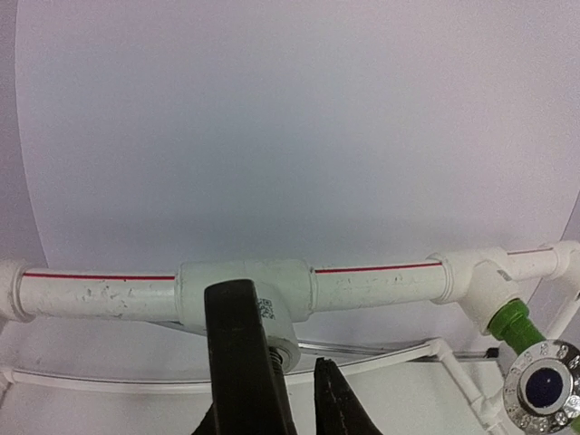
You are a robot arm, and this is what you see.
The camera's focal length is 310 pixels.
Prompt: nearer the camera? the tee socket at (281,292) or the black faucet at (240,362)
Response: The black faucet

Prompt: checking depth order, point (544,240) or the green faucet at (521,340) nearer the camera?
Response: The green faucet at (521,340)

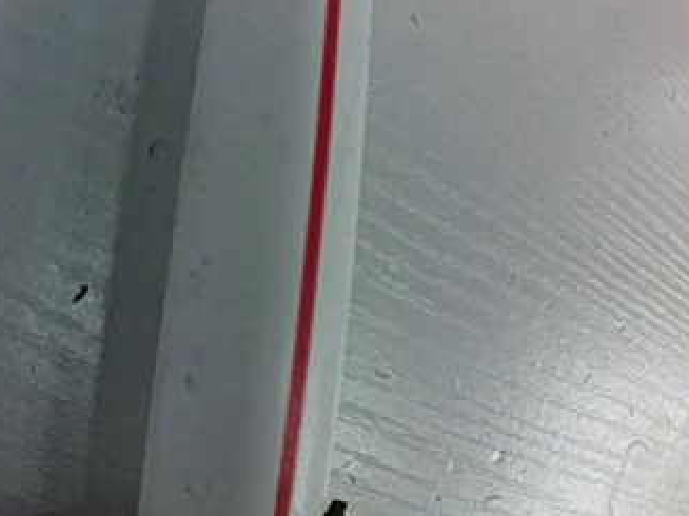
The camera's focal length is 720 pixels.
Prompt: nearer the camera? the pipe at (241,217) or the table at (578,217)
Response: The pipe

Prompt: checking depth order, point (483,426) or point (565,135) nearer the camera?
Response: Point (483,426)

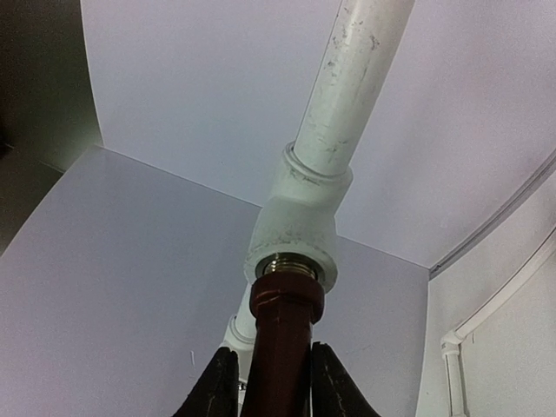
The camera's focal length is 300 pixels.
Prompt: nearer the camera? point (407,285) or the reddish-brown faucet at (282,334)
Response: The reddish-brown faucet at (282,334)

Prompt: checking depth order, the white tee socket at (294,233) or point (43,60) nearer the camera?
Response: The white tee socket at (294,233)

